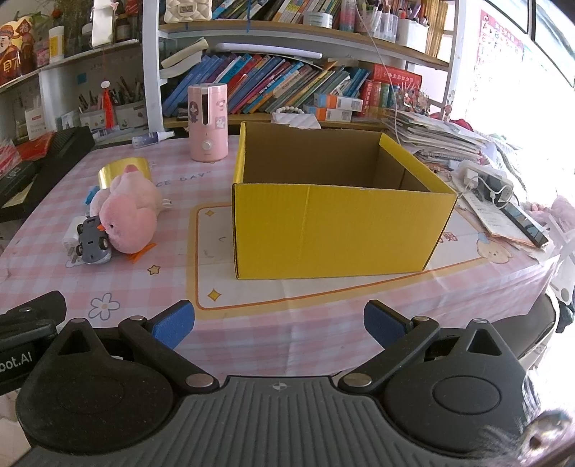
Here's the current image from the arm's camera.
So how much further back is the spot at [375, 126] than the spot at [225, 319], then?
1) 52 cm 2) 95 cm
-> 1)
From where this photo was taken, how far away is the spot at [301, 360]?
1) 31 cm 2) 44 cm
-> 1)
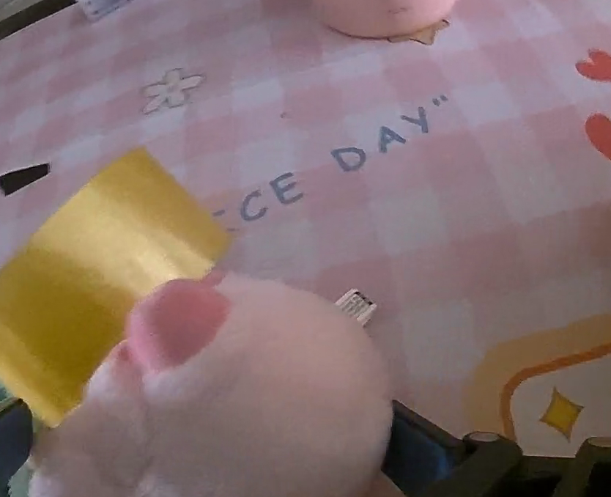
So how much further back is the spot at [20, 272] than the spot at [198, 452], then?
1) 6 cm 2) 4 cm 3) 10 cm
-> 2)
From where this photo was taken, how far away is the spot at [581, 407]?
1) 10 cm 2) 16 cm 3) 25 cm
-> 2)
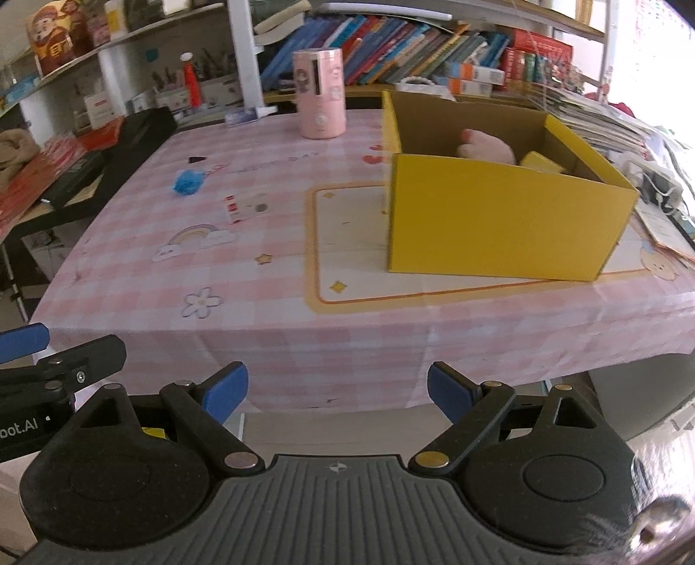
So how much further back is the spot at [492, 76] than the spot at [312, 296], then?
1) 19 cm 2) 32 cm
-> 2)
From where this photo was taken, how far away is the spot at [476, 545]?
1) 3 cm 2) 2 cm 3) 1 cm
-> 1)
